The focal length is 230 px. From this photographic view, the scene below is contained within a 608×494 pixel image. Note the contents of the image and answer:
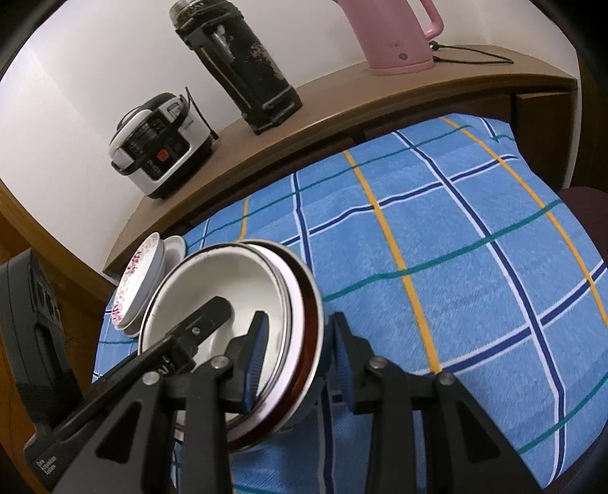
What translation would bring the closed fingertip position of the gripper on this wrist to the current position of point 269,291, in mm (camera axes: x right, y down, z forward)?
(-18, -18, 7)

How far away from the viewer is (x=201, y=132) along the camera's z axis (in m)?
0.421

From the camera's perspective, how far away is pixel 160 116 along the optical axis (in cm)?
33.3

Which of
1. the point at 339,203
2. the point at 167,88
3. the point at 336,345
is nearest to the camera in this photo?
the point at 336,345

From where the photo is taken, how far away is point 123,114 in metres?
0.502

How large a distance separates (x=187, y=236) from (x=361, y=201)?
304 millimetres

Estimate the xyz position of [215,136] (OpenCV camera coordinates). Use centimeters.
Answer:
(-23.1, -34.7, 56.0)

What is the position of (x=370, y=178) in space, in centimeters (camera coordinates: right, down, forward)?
(8.0, -9.0, 23.6)

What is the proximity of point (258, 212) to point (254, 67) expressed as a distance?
258 mm

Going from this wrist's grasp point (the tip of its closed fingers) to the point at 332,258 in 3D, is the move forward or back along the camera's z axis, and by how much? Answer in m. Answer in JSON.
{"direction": "forward", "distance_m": 0.074}

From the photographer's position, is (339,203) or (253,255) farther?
(339,203)

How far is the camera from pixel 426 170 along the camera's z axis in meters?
0.204

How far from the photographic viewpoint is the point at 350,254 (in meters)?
0.195

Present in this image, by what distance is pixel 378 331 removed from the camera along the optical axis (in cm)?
14.7

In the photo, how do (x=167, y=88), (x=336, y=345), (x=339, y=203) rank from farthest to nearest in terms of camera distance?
(x=167, y=88), (x=339, y=203), (x=336, y=345)

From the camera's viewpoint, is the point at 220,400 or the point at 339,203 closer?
the point at 220,400

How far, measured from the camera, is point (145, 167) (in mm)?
371

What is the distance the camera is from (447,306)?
5.20 inches

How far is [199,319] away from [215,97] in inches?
27.26

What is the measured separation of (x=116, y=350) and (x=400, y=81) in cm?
68.5

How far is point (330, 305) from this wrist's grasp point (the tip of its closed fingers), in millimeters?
55

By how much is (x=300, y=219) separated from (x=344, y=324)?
0.553 ft

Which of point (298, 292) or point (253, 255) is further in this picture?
point (253, 255)

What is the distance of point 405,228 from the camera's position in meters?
0.182

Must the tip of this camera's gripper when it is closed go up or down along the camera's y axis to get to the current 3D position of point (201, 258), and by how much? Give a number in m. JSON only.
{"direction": "up", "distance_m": 0.037}

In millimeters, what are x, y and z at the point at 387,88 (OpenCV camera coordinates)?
(142, -268, 270)

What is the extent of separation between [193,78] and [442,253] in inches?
29.54
